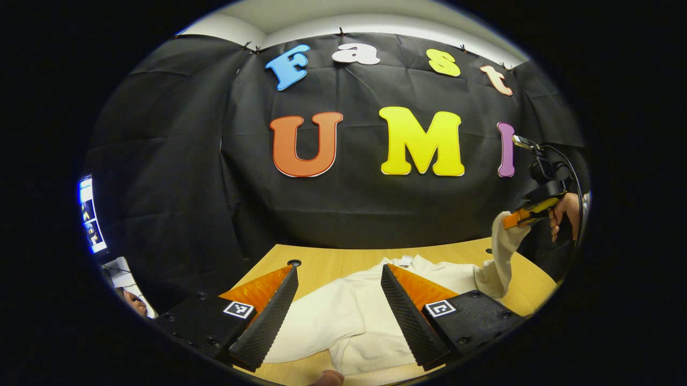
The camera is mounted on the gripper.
### What distance separates the point at (394, 261) from the point at (351, 295) in inches?
It comes to 9.5 inches.

### The point at (432, 233) is further than the point at (394, 261) by how much in inches?
About 3.4 inches further away.

### The point at (304, 213) to the point at (299, 165), how far in inches?
About 8.8 inches, straight-line.

### What's the distance to the point at (304, 213) from the camera position in inches?
Looks like 27.5 inches.

### From where this photo was taken, how far away is the point at (366, 180) in inches?
About 24.8 inches from the camera.

